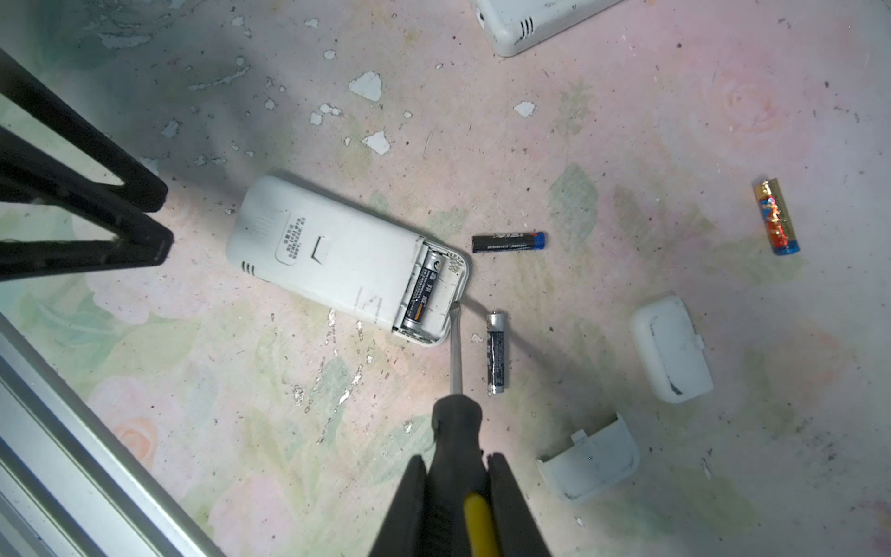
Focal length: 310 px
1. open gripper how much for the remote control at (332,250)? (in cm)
5.4 centimetres.
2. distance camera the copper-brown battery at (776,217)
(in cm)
18.5 centimetres.
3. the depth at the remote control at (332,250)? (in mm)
177 millimetres.
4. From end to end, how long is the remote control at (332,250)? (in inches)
5.3 inches.
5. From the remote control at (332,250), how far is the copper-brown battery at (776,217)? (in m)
0.260 metres.
